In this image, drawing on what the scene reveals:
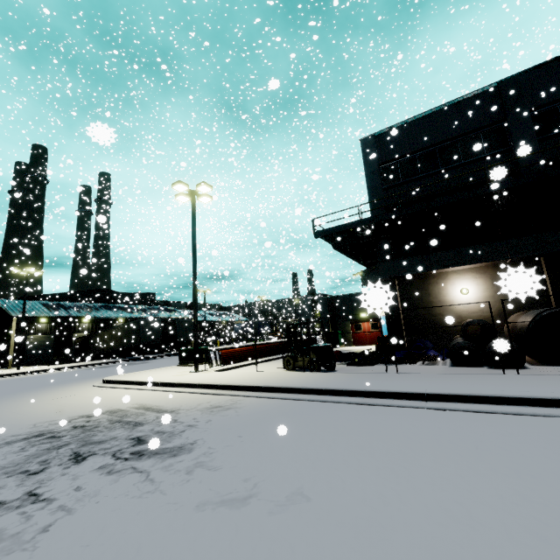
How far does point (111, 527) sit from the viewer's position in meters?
2.96

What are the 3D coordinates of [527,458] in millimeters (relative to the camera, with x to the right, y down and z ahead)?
(3312, 2398, 3752)

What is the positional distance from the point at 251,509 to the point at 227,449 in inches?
73.3

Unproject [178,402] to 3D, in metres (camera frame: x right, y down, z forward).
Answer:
(-3.13, 3.81, 8.67)

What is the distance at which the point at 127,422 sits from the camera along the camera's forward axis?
22.8 ft

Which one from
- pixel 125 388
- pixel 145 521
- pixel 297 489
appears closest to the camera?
pixel 145 521

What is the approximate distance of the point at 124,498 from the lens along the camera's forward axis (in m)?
3.50

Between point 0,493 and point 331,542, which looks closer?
point 331,542

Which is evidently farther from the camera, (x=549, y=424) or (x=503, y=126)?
(x=503, y=126)

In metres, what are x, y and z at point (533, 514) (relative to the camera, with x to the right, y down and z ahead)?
(2.42, 2.24, 2.67)

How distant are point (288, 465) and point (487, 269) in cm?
1654

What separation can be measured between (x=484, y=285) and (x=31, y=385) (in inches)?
1032

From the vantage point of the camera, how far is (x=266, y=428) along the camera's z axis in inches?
225

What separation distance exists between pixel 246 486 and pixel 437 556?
219 centimetres

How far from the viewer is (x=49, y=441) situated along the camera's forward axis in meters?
5.97

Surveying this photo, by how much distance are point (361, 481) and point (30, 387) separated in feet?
62.9

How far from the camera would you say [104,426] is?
22.1 feet

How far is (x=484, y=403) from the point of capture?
19.7 feet

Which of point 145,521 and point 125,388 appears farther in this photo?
point 125,388

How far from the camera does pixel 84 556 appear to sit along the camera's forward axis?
2590mm

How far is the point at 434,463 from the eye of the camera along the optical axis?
379 cm

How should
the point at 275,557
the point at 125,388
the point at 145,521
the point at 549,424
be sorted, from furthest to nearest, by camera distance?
the point at 125,388 → the point at 549,424 → the point at 145,521 → the point at 275,557

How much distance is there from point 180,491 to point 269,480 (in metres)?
1.13
